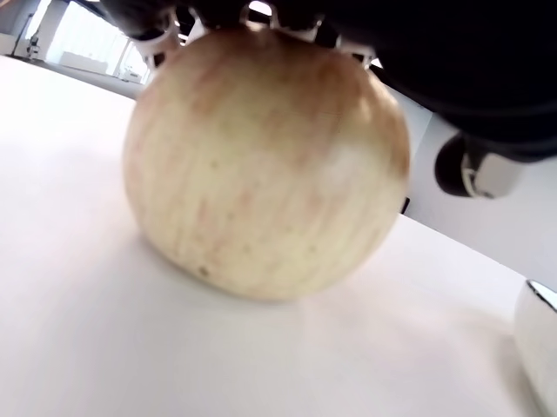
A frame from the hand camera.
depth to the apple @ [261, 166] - 7 centimetres
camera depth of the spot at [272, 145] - 7 centimetres
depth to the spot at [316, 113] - 7 centimetres
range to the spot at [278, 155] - 7 centimetres
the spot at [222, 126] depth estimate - 7 centimetres
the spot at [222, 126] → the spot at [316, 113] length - 2 centimetres
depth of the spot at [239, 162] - 7 centimetres
